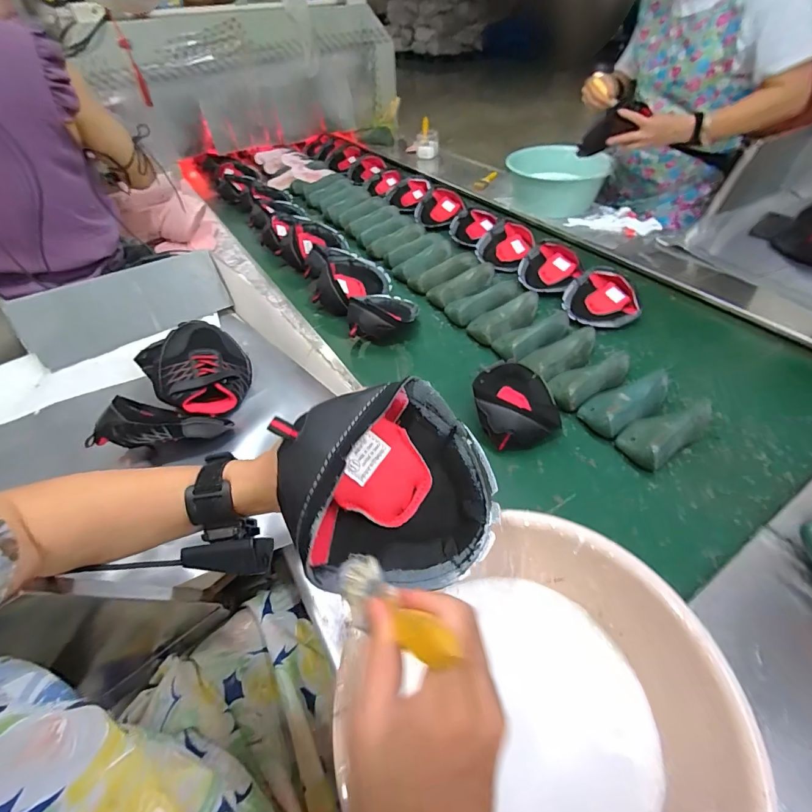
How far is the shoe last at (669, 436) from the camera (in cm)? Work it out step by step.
Edge pixels: (629, 460), (707, 400)
True size: about 16.1 cm
Apparent size = sqrt((707 - 629)^2 + (460 - 400)^2) = 98 px
Focal length: about 400 px
Distance = focal length * true size / apparent size = 400 * 16.1 / 98 = 65.7 cm
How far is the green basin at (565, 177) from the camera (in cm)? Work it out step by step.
Edge pixels: (505, 168), (611, 168)
True size: about 34.0 cm
Apparent size = 611 - 505 = 106 px
Distance = focal length * true size / apparent size = 400 * 34.0 / 106 = 128.3 cm
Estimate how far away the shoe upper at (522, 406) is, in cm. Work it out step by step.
Edge pixels: (493, 364), (534, 447)
True size: about 15.9 cm
Apparent size = sqrt((534 - 493)^2 + (447 - 364)^2) = 93 px
Distance = focal length * true size / apparent size = 400 * 15.9 / 93 = 68.4 cm
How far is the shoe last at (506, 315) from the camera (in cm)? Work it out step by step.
Edge pixels: (467, 334), (538, 295)
True size: about 17.7 cm
Apparent size = sqrt((538 - 467)^2 + (334 - 295)^2) = 81 px
Distance = focal length * true size / apparent size = 400 * 17.7 / 81 = 87.4 cm
